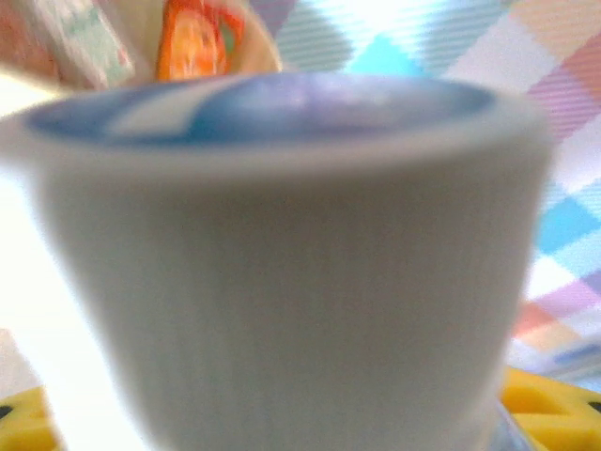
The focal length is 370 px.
How far from the camera would you say the spot at (577, 26) is? -> 367 mm.
closer one? the spot at (172, 44) / the spot at (539, 311) -> The spot at (172, 44).
At what distance from the camera does the spot at (181, 60) appear? -> 289 mm.
I need to know: is the spot at (543, 301) over 400 mm from the camera? -> Yes.
